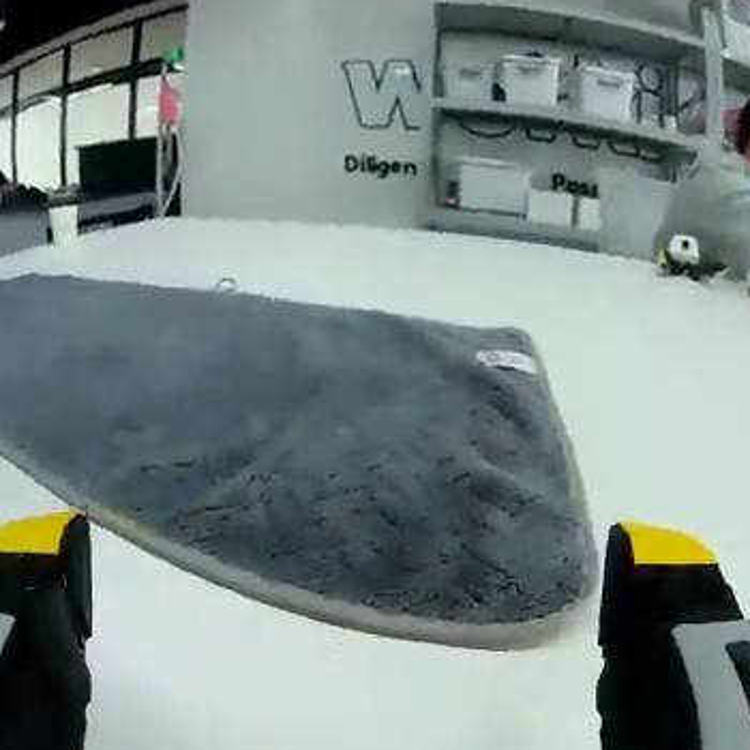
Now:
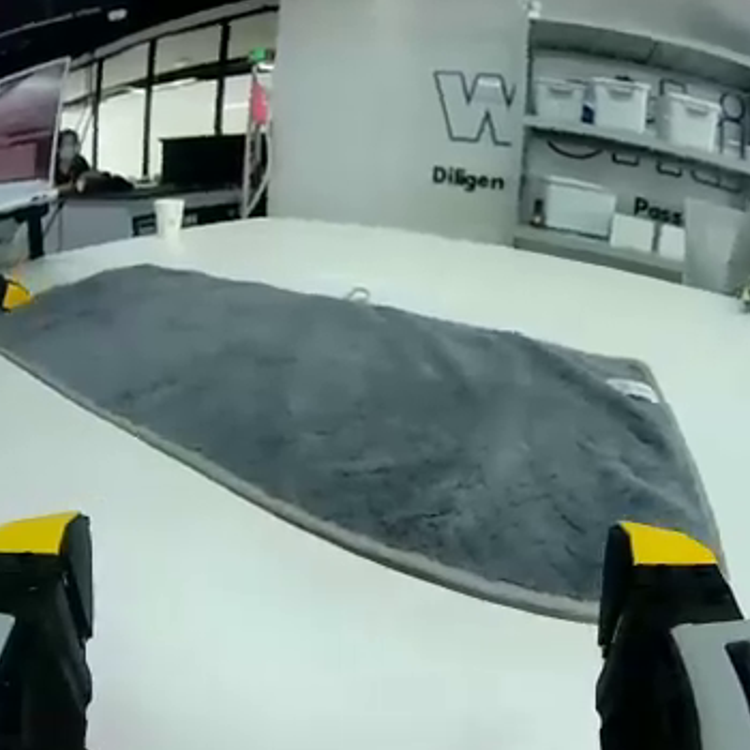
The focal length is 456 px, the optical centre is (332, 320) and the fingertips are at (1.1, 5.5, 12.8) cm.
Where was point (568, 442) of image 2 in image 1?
[407, 425]
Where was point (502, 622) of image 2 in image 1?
[282, 631]
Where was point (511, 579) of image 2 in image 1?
[295, 582]
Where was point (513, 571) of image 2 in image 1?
[300, 573]
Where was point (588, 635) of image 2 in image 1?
[393, 648]
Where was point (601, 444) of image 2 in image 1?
[446, 425]
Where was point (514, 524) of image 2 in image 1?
[315, 520]
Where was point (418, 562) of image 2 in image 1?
[198, 560]
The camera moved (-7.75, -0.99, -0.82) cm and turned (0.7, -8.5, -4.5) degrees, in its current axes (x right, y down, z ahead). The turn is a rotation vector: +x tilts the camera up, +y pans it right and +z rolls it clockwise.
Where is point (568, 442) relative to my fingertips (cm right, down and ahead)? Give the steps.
In image 1: (407, 425)
Lens distortion: too large to triangulate
Depth by eye ≈ 26.5 cm
Right of the camera ≈ 15.6 cm
Down from the camera ≈ 8.1 cm
From the fingertips = (right, down, depth) - fingertips = (15.6, 8.1, 26.5) - (1.1, 5.5, 12.8) = (14.5, 2.6, 13.7) cm
Between the fingers? no
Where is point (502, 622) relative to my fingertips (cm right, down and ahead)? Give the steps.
In image 1: (282, 631)
Lens distortion: too large to triangulate
Depth by eye ≈ 14.9 cm
Right of the camera ≈ 7.0 cm
Down from the camera ≈ 12.5 cm
From the fingertips = (right, down, depth) - fingertips = (7.0, 12.5, 14.9) - (1.1, 5.5, 12.8) = (5.9, 7.0, 2.1) cm
Between the fingers? no
